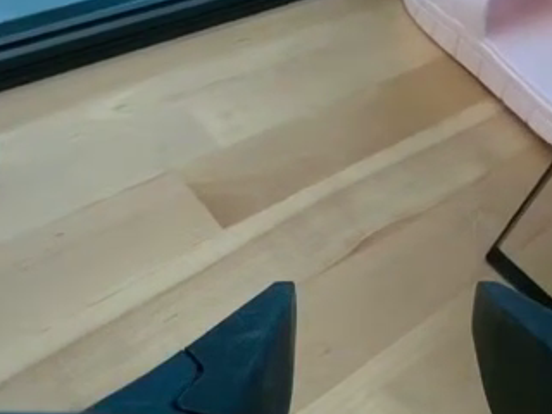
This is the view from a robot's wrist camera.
- Depth of point (452, 192) from the viewer in centimeters?
= 31.9
- Where in the image do you see the pink slide, and how far from the camera (in centimeters)?
= (549, 42), 38.2cm
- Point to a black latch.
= Not in frame.
